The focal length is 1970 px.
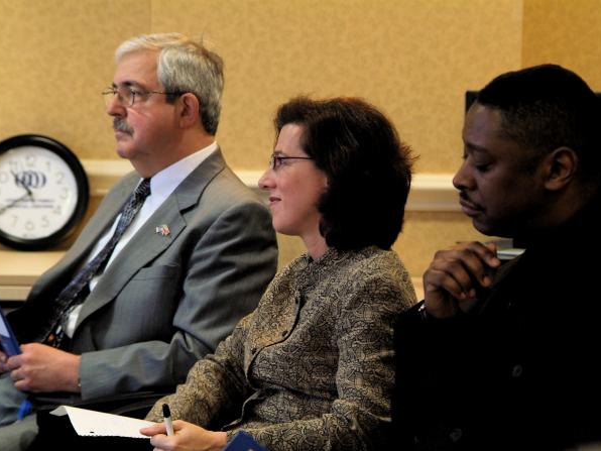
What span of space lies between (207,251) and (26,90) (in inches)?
111

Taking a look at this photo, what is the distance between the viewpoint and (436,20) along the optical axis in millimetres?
7323

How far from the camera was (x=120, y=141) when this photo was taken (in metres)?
5.74

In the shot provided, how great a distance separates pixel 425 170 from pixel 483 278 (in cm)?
396

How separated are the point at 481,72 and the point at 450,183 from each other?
1.40 ft

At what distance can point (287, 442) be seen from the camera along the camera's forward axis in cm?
384

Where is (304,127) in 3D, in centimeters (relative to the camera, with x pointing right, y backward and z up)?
(1, -438, 22)

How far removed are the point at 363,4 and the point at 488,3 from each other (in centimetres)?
47

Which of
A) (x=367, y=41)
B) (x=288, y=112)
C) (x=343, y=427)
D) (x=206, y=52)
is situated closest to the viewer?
(x=343, y=427)

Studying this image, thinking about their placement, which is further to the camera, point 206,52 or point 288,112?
point 206,52

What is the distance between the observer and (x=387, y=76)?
7.36 m

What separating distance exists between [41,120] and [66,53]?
28 cm

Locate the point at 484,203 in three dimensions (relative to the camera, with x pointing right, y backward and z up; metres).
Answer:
(0.32, -3.39, 0.04)

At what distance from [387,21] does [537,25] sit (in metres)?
0.92

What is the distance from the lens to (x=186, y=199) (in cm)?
548

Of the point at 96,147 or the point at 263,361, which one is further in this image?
the point at 96,147

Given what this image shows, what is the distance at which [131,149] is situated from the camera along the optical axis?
5.69 meters

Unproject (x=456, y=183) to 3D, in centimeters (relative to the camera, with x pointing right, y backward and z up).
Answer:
(27, -346, 7)

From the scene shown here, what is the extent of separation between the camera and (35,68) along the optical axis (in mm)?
7788

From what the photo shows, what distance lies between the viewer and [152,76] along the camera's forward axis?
5.73 metres

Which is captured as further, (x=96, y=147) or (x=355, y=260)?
(x=96, y=147)

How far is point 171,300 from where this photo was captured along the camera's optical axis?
5271mm

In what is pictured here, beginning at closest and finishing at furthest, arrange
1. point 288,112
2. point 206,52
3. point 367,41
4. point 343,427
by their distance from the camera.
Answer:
point 343,427 < point 288,112 < point 206,52 < point 367,41
